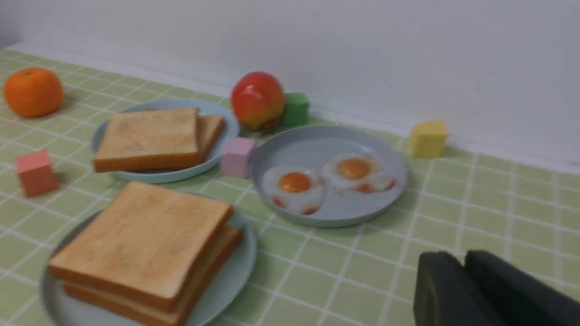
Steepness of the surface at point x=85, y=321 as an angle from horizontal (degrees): 4
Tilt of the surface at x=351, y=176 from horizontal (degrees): 13
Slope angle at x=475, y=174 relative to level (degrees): 0
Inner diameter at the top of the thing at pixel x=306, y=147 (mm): 176
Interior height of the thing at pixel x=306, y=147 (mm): 16
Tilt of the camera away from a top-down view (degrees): 55
